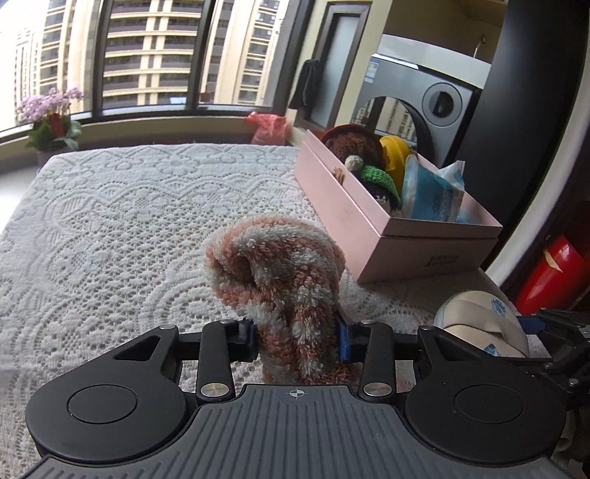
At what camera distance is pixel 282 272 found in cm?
11.4

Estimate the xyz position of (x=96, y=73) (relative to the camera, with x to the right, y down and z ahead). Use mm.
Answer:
(-1228, -1044, 1114)

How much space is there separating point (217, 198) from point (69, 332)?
19.4 cm

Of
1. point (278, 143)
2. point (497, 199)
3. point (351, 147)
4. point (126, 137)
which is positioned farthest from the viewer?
point (278, 143)

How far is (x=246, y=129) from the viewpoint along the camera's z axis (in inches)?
72.09

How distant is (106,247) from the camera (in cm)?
18.3

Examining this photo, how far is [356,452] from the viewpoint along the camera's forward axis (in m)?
0.041

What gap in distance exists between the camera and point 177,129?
1602 millimetres

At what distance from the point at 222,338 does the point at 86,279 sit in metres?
0.145

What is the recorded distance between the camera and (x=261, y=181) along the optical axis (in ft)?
1.079

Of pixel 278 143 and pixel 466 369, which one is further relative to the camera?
pixel 278 143

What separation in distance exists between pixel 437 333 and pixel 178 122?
1.893m

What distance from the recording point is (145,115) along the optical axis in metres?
1.480

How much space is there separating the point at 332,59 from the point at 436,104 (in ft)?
2.926

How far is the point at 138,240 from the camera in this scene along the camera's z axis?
200mm

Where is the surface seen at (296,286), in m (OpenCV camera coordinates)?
(0.000, 0.018, 0.113)

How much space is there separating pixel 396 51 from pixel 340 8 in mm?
634

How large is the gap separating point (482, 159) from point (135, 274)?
3.460ft

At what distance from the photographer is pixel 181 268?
0.629 ft

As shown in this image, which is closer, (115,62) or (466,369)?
(466,369)

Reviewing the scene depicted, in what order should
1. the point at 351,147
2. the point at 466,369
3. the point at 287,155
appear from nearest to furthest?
the point at 466,369 < the point at 351,147 < the point at 287,155

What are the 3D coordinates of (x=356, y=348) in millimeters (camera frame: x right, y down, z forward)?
(21, 36, 87)

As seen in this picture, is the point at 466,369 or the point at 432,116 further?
the point at 432,116
